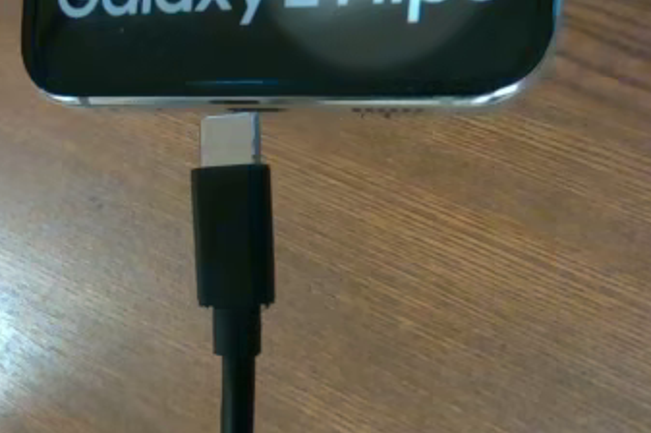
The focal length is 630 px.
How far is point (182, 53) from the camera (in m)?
0.082
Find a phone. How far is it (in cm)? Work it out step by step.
Position in the image: (159, 29)
Edge pixels: (24, 29), (555, 29)
Size in pixels = 555 - 24 = 531 px
True size ≈ 6.9 cm
Depth = focal length * true size / size in pixels = 630 * 6.9 / 531 = 8.2 cm
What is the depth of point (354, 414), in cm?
28.4
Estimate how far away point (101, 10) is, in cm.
8.5
